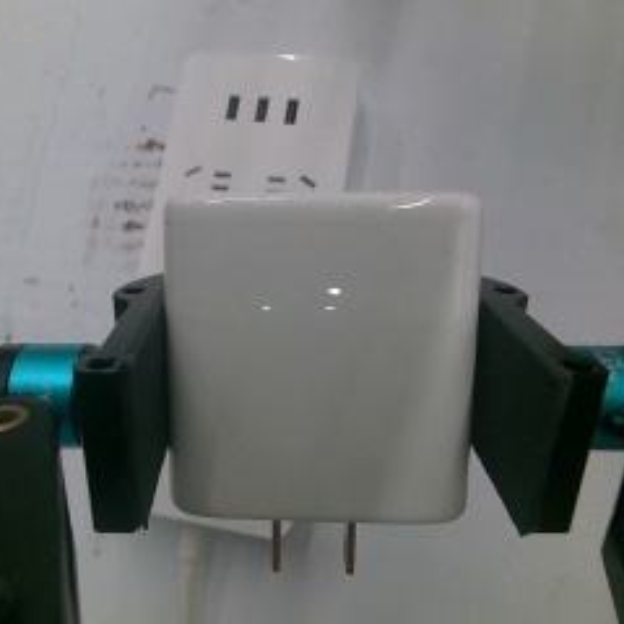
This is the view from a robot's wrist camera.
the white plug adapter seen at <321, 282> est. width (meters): 0.048
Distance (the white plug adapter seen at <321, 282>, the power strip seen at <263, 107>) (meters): 0.198
